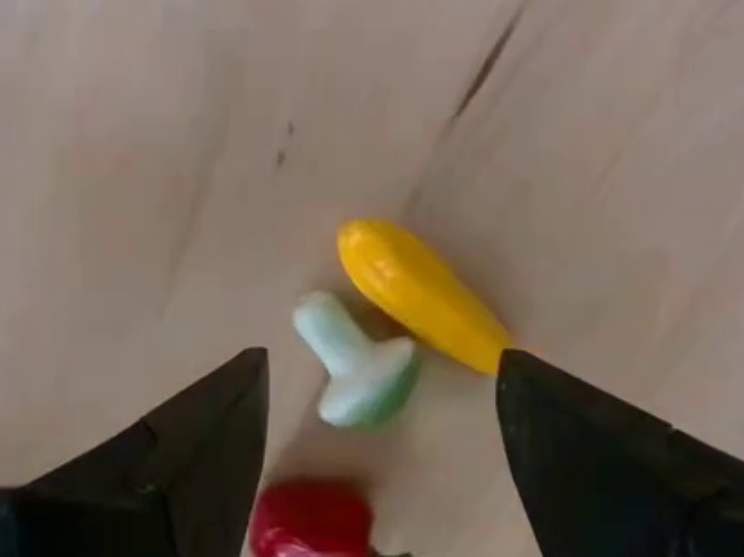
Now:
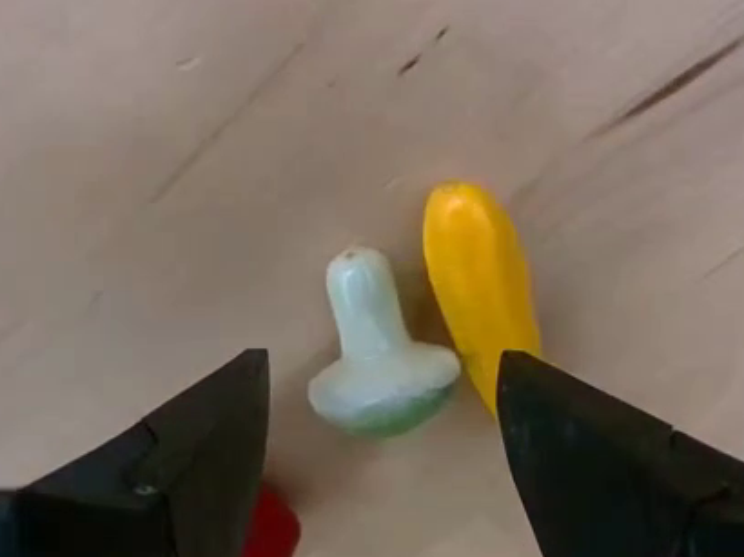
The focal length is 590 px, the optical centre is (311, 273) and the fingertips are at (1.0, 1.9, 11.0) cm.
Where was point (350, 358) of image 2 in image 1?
[337, 376]
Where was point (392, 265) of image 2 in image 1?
[335, 294]
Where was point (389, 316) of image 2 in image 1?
[350, 334]
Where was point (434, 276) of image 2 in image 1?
[366, 292]
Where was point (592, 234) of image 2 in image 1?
[482, 202]
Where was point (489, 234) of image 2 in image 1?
[385, 250]
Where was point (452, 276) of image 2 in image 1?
[376, 288]
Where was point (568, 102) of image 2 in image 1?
[405, 125]
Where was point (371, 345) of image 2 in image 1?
[347, 360]
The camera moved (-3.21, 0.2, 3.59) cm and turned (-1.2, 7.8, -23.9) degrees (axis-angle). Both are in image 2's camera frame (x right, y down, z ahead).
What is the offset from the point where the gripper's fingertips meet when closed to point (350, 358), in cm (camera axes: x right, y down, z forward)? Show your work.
Match in image 1: (337, 376)
Lens distortion: small
With the camera's turn undone = (337, 376) rotated by (1.2, -7.8, 23.9) degrees = (217, 350)
Parallax in x = 217 − 350 = -133 px
Pixels from centre = 217 − 311 = -94 px
Depth = (focal length × move right − pixels from centre × move ahead) / parallax = (590 × (-3.21) − (-94) × 3.59) / (-133) = (-1893.9 − (-337.46)) / (-133) = -1556.44 / (-133) = 11.7 cm
Right of the camera = (x − centre x) × depth / focal length = (350 − 311) × 11.7 / 590 = 0.8 cm
Down from the camera = (y − centre y) × depth / focal length = (358 − 273) × 11.7 / 590 = 1.7 cm
Offset = (right, down, depth) − fingertips = (0.8, 1.7, 11.7) − (1.0, 1.9, 11.0) = (-0.2, -0.2, 0.7) cm
Would the fingertips close on that exact spot? maybe
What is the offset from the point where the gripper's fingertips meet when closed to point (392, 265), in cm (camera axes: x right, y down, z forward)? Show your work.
Match in image 1: (335, 294)
Lens distortion: small
With the camera's turn undone = (335, 294) rotated by (1.2, -7.8, 23.9) degrees = (249, 273)
Parallax in x = 249 − 392 = -143 px
Pixels from centre = 249 − 311 = -62 px
Depth = (focal length × move right − pixels from centre × move ahead) / parallax = (590 × (-3.21) − (-62) × 3.59) / (-143) = (-1893.9 − (-222.58)) / (-143) = -1671.32 / (-143) = 11.7 cm
Right of the camera = (x − centre x) × depth / focal length = (392 − 311) × 11.7 / 590 = 1.6 cm
Down from the camera = (y − centre y) × depth / focal length = (265 − 273) × 11.7 / 590 = -0.2 cm
Offset = (right, down, depth) − fingertips = (1.6, -0.2, 11.7) − (1.0, 1.9, 11.0) = (0.6, -2.1, 0.7) cm
Would the fingertips close on that exact spot? maybe
